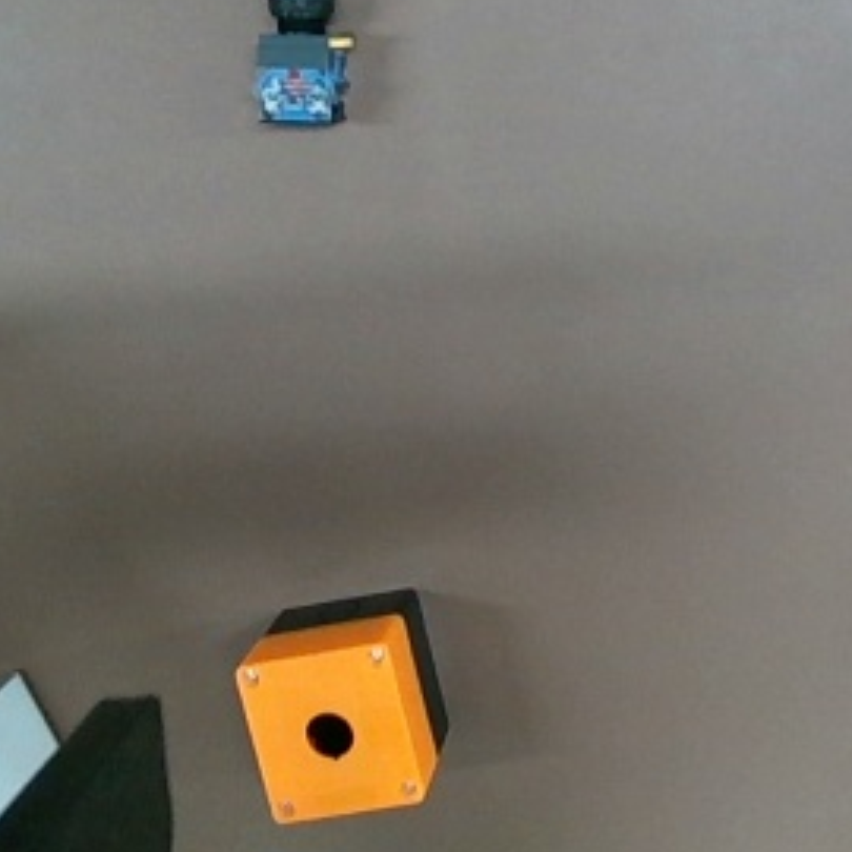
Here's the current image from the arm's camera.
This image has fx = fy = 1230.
Can you estimate how wide the orange box actually is?
(1) 398 millimeters (2) 88 millimeters (3) 847 millimeters (4) 187 millimeters
=> 2
At what distance from the camera does the orange box appear?
(1) 376 millimeters (2) 546 millimeters (3) 792 millimeters
=> 2
